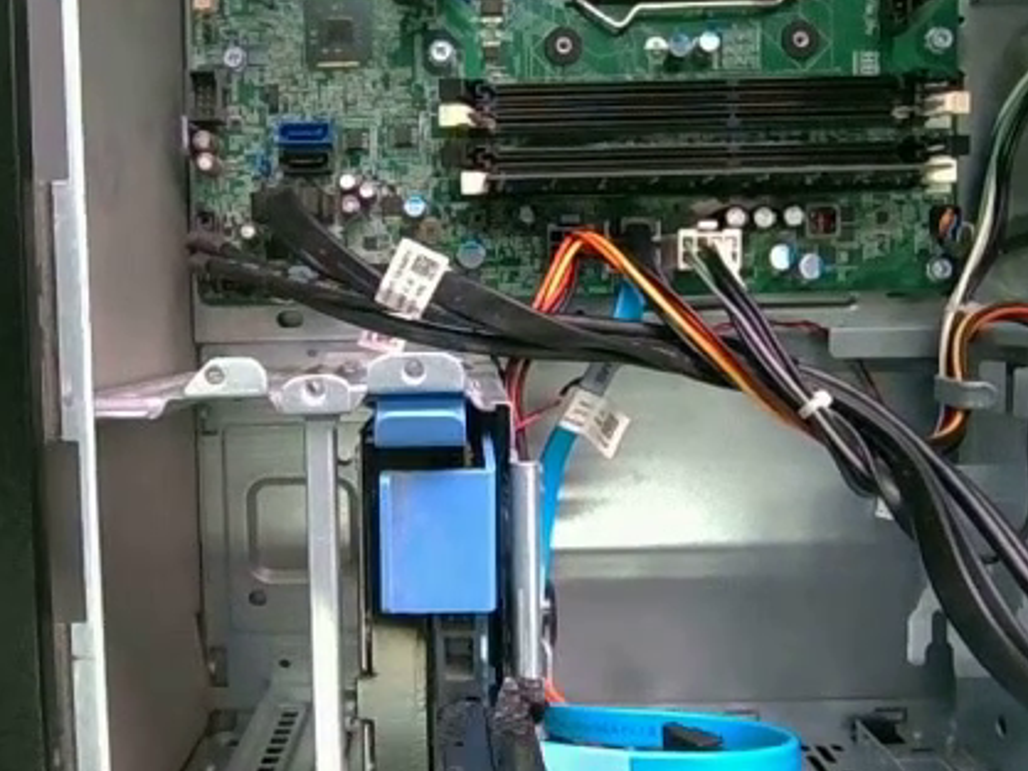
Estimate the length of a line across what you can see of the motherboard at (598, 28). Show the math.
Actual span ≈ 24.2 cm
Opposite edges: (191, 28), (957, 28)
Span in the image = 957 − 191 = 766 px
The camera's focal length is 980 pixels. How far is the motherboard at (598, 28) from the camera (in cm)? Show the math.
Distance = focal length × actual span / span in the image = 980 × 24.2 / 766 = 31.0 cm
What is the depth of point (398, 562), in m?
0.176
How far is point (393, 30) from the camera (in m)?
0.309
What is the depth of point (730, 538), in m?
0.332
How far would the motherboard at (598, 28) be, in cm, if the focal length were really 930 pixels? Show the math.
Distance = focal length × actual span / span in the image = 930 × 24.2 / 766 = 29.4 cm
